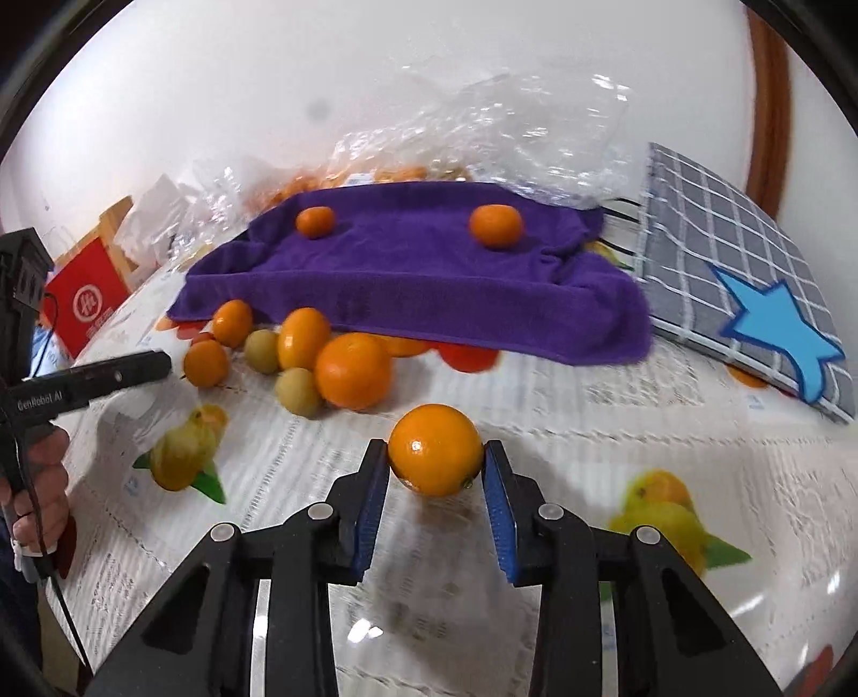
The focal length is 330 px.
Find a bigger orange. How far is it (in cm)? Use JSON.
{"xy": [355, 366], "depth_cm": 15.1}
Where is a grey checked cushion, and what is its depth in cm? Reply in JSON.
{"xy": [695, 219], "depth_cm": 23.2}
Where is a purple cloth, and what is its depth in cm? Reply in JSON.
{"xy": [424, 250], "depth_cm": 27.2}
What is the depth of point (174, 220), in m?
0.463
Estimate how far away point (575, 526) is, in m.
0.067
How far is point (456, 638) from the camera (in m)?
0.085
